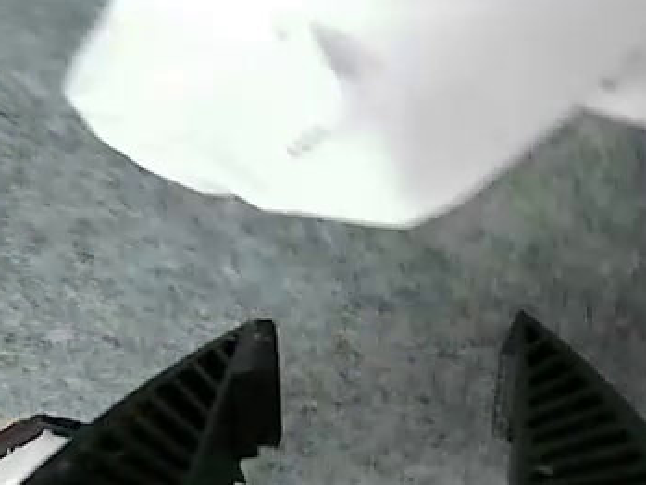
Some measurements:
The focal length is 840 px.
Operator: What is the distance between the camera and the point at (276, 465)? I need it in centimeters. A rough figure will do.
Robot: That's 25 cm.
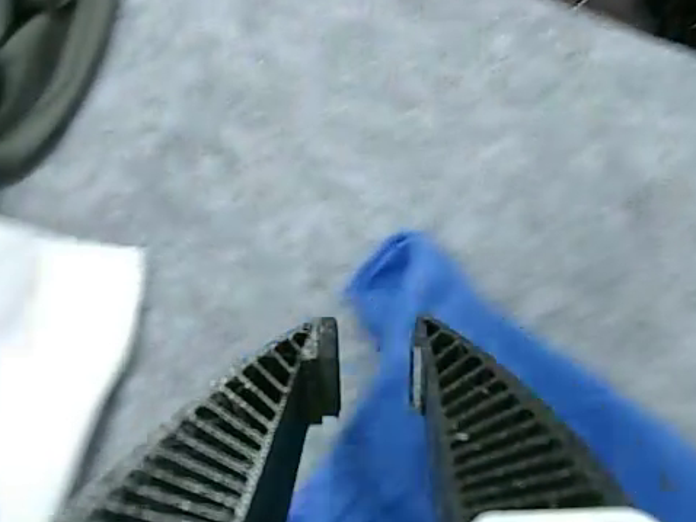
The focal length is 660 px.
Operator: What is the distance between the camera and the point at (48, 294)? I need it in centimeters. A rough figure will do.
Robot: That's 17 cm.
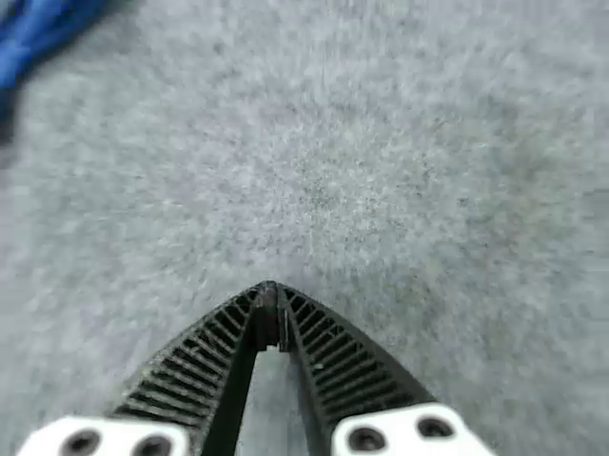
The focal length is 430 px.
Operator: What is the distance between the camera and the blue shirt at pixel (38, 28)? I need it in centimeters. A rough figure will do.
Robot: That's 16 cm.
